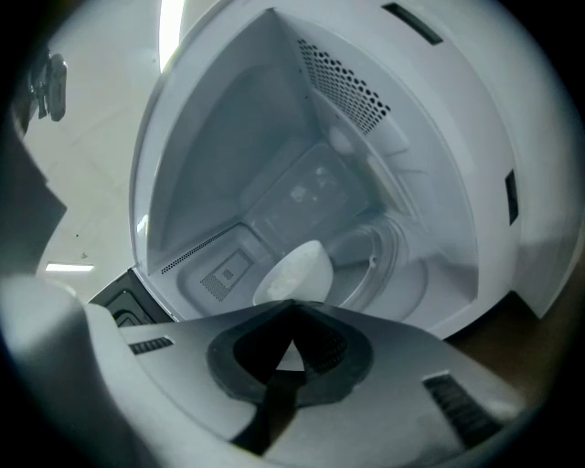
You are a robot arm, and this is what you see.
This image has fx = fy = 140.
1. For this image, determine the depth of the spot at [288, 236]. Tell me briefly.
Looks like 14.2 inches.
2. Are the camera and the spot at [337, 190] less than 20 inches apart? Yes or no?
Yes.
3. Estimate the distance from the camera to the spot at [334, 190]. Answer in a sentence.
That's 11.0 inches.
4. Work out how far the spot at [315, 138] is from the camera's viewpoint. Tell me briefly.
9.0 inches or so.
